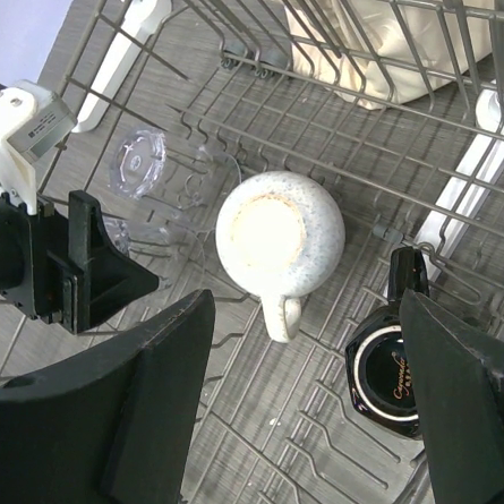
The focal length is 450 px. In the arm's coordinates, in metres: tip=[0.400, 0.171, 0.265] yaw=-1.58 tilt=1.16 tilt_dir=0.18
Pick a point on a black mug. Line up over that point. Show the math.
Black mug: at (377, 369)
Going straight down, the gripper lands at: (377, 321)
Error right in the picture ≈ -0.001 m
Error up in the picture ≈ -0.024 m
Picture right, in the arm's axes = (cos(yaw), sin(yaw)) = (cos(-1.58), sin(-1.58)) = (-0.009, -1.000)
Picture up, in the arm's axes = (-sin(yaw), cos(yaw)) = (1.000, -0.009)
Move = error right · picture right + error up · picture up = -0.001 · (-0.009, -1.000) + (-0.024) · (1.000, -0.009) = (-0.024, 0.001) m
New position = tip + move = (0.400, 0.171) + (-0.024, 0.001) = (0.376, 0.172) m
Distance to move = √((-0.024)² + 0.001²) = 0.024 m
Lined up already (within 0.02 m)? 0.024 ≥ 0.02, so no
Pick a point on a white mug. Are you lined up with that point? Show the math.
White mug: at (279, 230)
Going straight down, the gripper lands at: (377, 321)
Error right in the picture ≈ -0.074 m
Error up in the picture ≈ 0.065 m
Picture right, in the arm's axes = (cos(yaw), sin(yaw)) = (cos(-1.58), sin(-1.58)) = (-0.009, -1.000)
Picture up, in the arm's axes = (-sin(yaw), cos(yaw)) = (1.000, -0.009)
Move = error right · picture right + error up · picture up = -0.074 · (-0.009, -1.000) + 0.065 · (1.000, -0.009) = (0.066, 0.073) m
New position = tip + move = (0.400, 0.171) + (0.066, 0.073) = (0.466, 0.244) m
Distance to move = √(0.066² + 0.073²) = 0.098 m
Lined up (within 0.02 m)? 0.098 ≥ 0.02, so no
